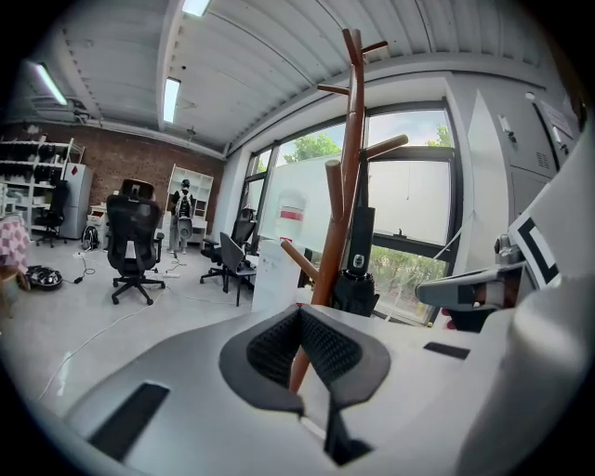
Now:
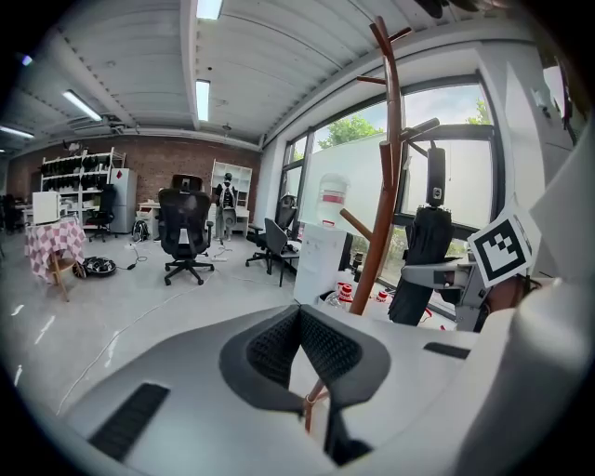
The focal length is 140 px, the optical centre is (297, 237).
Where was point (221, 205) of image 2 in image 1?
[177, 215]
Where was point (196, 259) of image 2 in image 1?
[146, 275]
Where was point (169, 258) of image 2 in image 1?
[116, 274]
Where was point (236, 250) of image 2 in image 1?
[190, 265]
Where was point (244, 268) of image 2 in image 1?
[198, 285]
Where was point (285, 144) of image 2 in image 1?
[250, 155]
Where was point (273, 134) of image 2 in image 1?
[239, 143]
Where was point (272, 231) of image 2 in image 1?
[227, 247]
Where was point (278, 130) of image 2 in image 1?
[244, 140]
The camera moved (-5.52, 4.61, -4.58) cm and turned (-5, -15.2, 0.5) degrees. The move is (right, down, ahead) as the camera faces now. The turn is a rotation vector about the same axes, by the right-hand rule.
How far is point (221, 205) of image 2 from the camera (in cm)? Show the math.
Same point in image 1: (177, 215)
Lens distortion: too large to triangulate
Estimated depth ≈ 279.9 cm
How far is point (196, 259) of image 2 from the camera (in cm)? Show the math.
Same point in image 1: (146, 275)
Lens distortion: too large to triangulate
Estimated depth ≈ 181.7 cm
